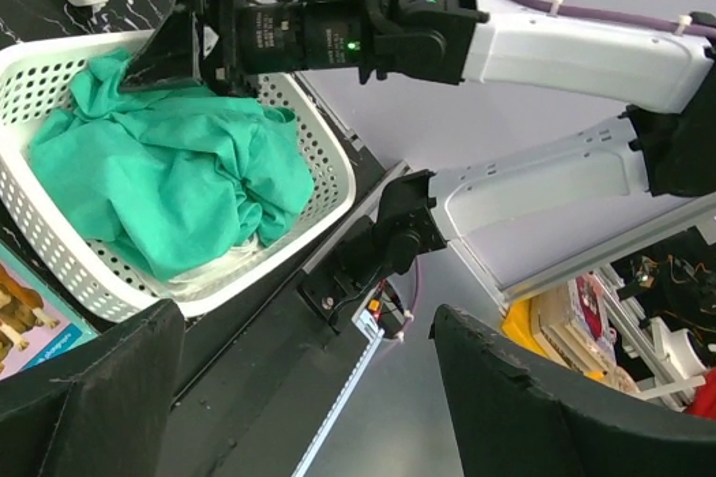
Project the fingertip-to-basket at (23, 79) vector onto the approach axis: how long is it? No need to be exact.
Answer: approximately 27 centimeters
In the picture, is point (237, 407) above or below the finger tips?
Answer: below
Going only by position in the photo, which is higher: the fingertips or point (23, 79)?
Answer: point (23, 79)
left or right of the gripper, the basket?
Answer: left
